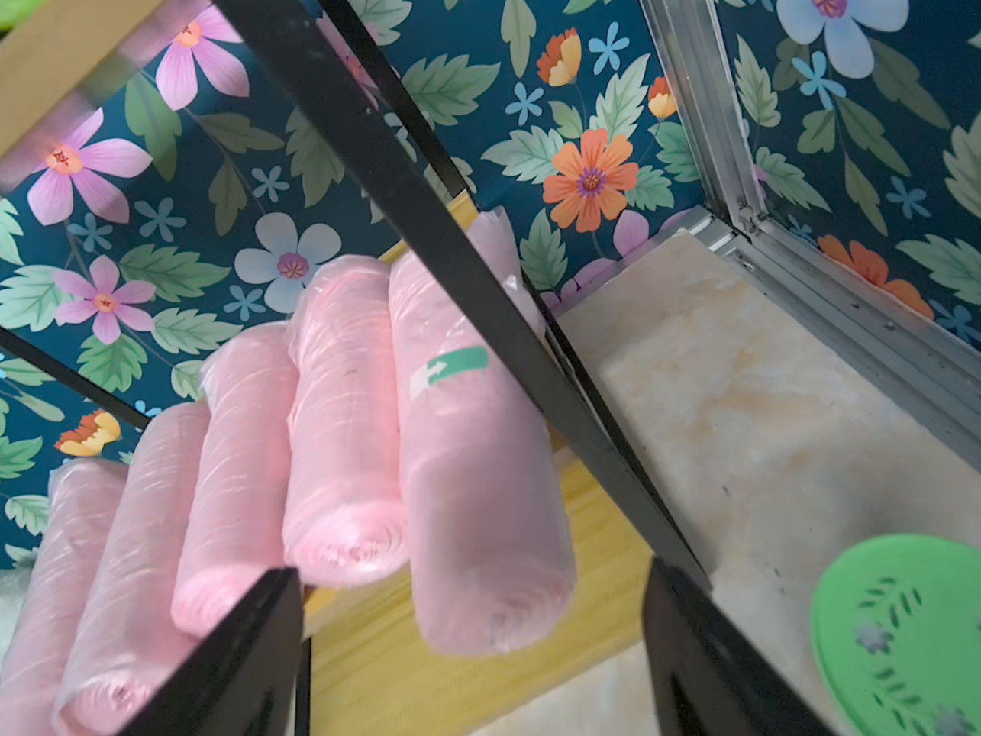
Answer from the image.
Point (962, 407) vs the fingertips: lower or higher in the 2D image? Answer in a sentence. In the 2D image, point (962, 407) appears higher than the fingertips.
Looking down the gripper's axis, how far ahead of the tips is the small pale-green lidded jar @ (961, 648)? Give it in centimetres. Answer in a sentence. Along where the gripper points, the separation between its tips and the small pale-green lidded jar @ (961, 648) is 3.4 centimetres.
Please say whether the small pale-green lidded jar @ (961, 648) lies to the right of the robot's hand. Yes.
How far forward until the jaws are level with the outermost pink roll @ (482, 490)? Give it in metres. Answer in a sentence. The outermost pink roll @ (482, 490) lies ahead of the gripper tips, along the gripper axis, by 0.040 metres.
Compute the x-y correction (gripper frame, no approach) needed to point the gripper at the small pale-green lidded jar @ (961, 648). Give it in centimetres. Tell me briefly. You'd move 14.7 centimetres to the right and 6.9 centimetres down.
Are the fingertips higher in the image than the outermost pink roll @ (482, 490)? No.
